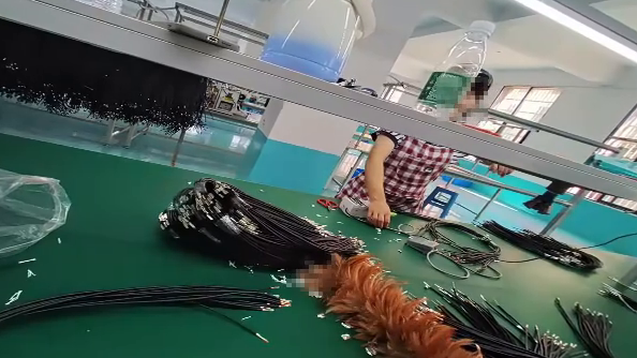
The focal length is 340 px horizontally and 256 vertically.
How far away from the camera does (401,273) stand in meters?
0.87

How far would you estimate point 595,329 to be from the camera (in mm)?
900

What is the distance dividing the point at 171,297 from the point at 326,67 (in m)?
0.48

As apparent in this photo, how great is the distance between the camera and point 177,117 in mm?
1865

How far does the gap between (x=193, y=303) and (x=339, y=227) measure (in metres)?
0.63

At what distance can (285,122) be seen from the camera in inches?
81.17

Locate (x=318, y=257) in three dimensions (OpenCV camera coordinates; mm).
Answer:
(-2, 222, 706)

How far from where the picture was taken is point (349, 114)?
0.44 meters

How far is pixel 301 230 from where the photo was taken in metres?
0.84

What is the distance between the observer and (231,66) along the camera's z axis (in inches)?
14.79

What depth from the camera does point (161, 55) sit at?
351 mm

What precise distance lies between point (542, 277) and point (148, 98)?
2.02 m

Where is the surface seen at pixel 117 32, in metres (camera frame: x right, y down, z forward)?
(-0.206, -0.199, 0.334)

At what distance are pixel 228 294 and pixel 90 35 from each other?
1.577 ft

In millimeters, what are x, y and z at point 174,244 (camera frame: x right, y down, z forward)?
(-282, 170, 630)

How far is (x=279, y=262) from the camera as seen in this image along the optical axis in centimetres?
68.4
